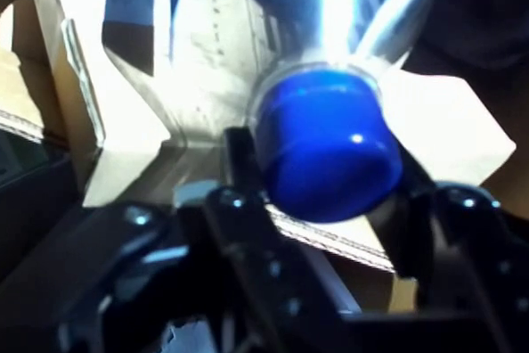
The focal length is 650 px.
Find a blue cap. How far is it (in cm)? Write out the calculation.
Location: (328, 154)
Edges: (300, 72), (348, 217)
Apparent size = √((348 - 300)² + (217 - 72)²) = 153 px
Physical size ≈ 3.4 cm
Depth = focal length × physical size / apparent size = 650 × 3.4 / 153 = 14.4 cm
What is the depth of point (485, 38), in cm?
23.6
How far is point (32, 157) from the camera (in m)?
0.445
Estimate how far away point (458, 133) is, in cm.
24.2
